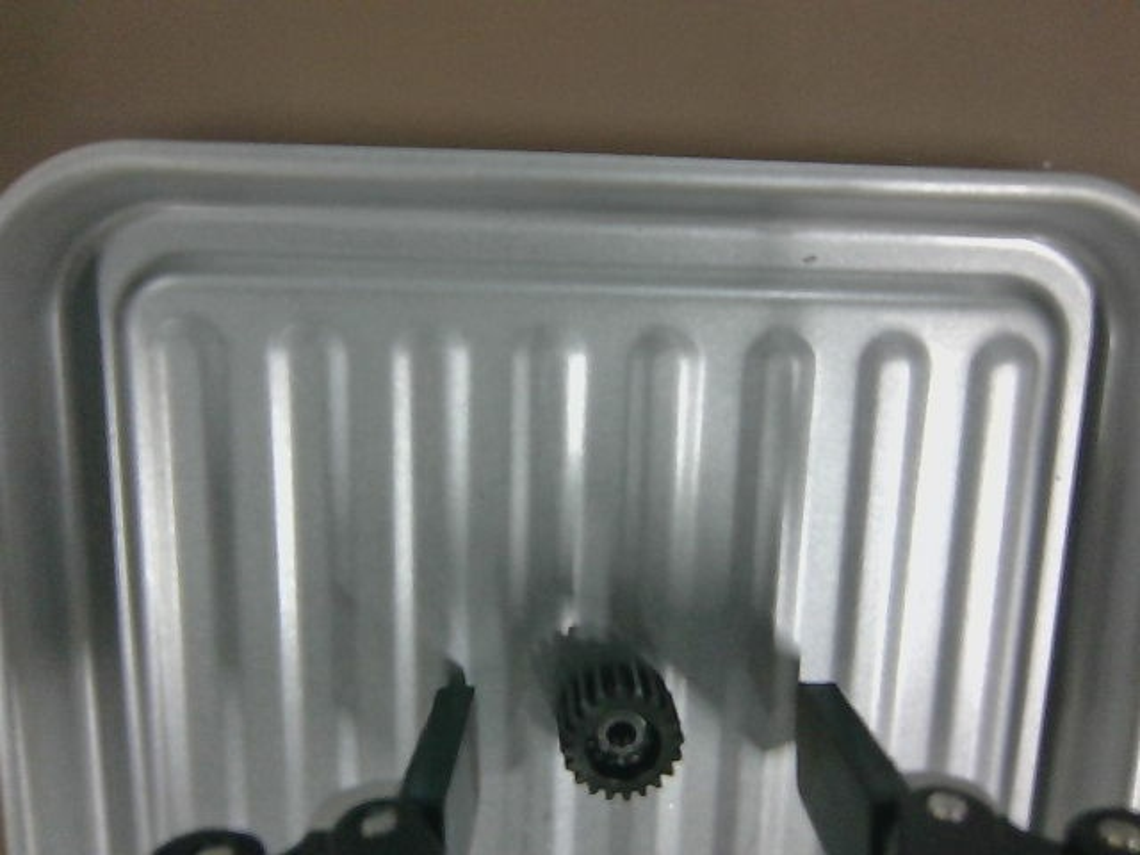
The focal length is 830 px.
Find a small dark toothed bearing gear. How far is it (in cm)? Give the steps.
Location: (618, 725)
Opposite edges: (597, 643), (634, 791)
Size in pixels = √((634 − 597)² + (791 − 643)²) = 153 px
Actual size ≈ 2.6 cm
Depth = focal length × actual size / size in pixels = 830 × 2.6 / 153 = 14.1 cm
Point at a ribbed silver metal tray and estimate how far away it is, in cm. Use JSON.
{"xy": [366, 419], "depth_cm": 14.3}
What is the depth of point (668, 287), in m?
0.14
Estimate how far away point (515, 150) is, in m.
0.14
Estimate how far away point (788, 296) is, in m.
0.14
